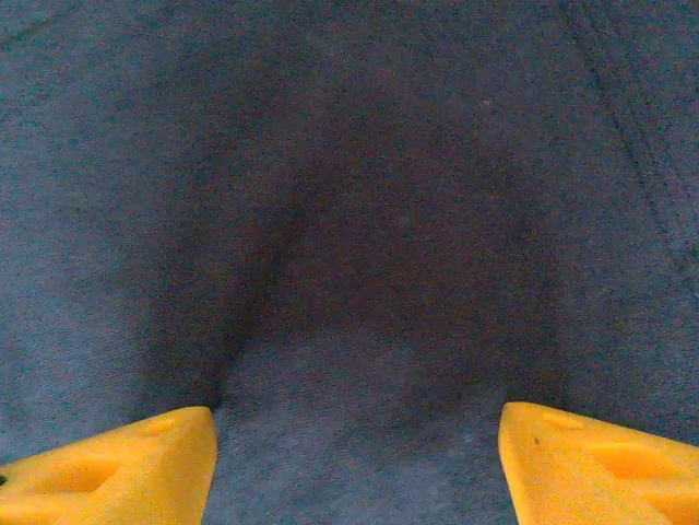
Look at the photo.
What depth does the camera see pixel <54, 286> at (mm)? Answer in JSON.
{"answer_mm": 102}

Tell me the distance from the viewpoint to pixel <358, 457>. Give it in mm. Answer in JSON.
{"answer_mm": 108}

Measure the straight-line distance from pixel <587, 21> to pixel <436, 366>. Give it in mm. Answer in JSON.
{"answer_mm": 83}

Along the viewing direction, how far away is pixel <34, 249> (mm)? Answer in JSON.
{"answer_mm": 101}

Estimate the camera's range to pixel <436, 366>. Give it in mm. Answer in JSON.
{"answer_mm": 103}

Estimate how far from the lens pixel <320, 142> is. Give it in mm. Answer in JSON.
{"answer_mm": 95}

